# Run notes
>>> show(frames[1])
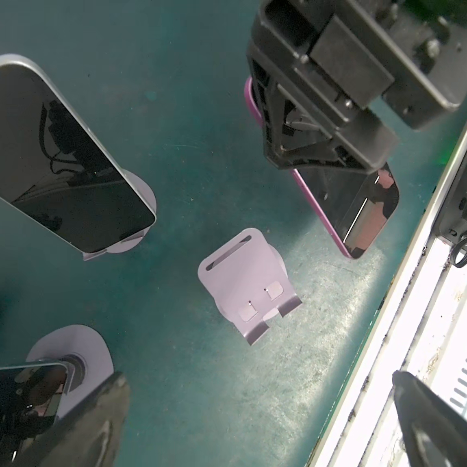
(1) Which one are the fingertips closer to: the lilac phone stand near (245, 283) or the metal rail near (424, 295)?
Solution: the lilac phone stand
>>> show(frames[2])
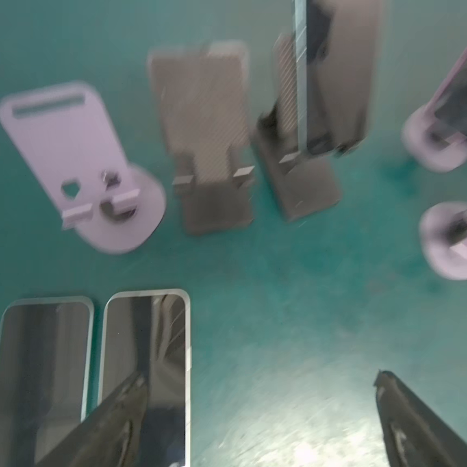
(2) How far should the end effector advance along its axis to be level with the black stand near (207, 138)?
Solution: Looks like 16.3 centimeters.
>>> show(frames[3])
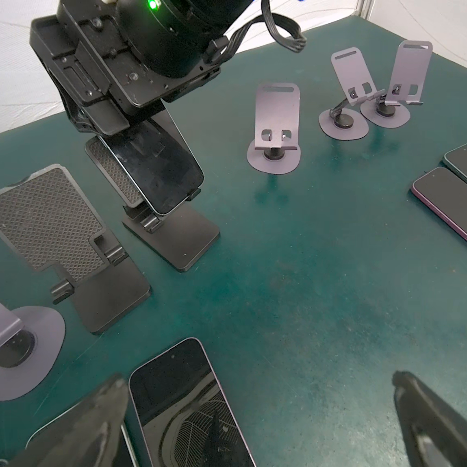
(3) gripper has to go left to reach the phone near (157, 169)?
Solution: yes
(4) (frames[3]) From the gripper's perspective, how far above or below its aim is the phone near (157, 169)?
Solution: About 1.9 centimeters up.
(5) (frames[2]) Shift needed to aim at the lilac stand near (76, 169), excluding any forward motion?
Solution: 13.1 centimeters to the left and 3.8 centimeters up.
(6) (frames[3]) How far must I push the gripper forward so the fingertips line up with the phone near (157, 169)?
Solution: 21.6 centimeters more.
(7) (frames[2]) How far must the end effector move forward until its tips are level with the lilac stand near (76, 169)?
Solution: Looks like 13.8 centimeters.
